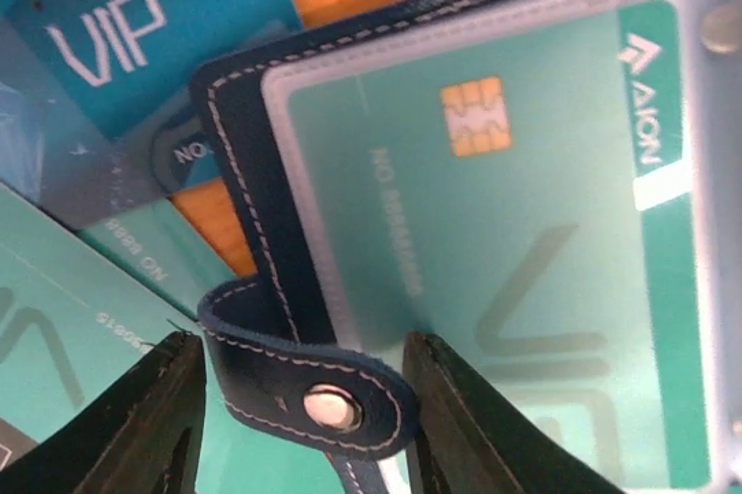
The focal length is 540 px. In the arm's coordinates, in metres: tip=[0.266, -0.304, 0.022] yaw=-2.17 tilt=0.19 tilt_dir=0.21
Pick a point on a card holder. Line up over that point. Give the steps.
Card holder: at (269, 322)
Going straight down, the gripper lands at: (303, 363)
Gap right in the picture ≈ -0.008 m
Gap up in the picture ≈ 0.004 m
Picture right, in the arm's axes = (cos(yaw), sin(yaw)) = (cos(-2.17), sin(-2.17)) = (-0.564, -0.826)
Picture up, in the arm's axes = (-sin(yaw), cos(yaw)) = (0.826, -0.564)
Move = gap right · picture right + gap up · picture up = -0.008 · (-0.564, -0.826) + 0.004 · (0.826, -0.564) = (0.008, 0.004) m
New position = tip + move = (0.266, -0.304) + (0.008, 0.004) = (0.274, -0.300) m
Length of the move = √(0.008² + 0.004²) = 0.009 m
Lined up to begin with (within 0.02 m)? 0.009 < 0.02, so yes
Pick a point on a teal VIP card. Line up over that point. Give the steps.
Teal VIP card: at (490, 190)
Going straight down, the gripper lands at: (303, 363)
Gap right in the picture ≈ 0.028 m
Gap up in the picture ≈ 0.035 m
Picture right, in the arm's axes = (cos(yaw), sin(yaw)) = (cos(-2.17), sin(-2.17)) = (-0.564, -0.826)
Picture up, in the arm's axes = (-sin(yaw), cos(yaw)) = (0.826, -0.564)
Move = gap right · picture right + gap up · picture up = 0.028 · (-0.564, -0.826) + 0.035 · (0.826, -0.564) = (0.013, -0.043) m
New position = tip + move = (0.266, -0.304) + (0.013, -0.043) = (0.279, -0.347) m
Length of the move = √(0.013² + (-0.043)²) = 0.045 m
Lined up to begin with (within 0.02 m)? 0.045 ≥ 0.02, so no
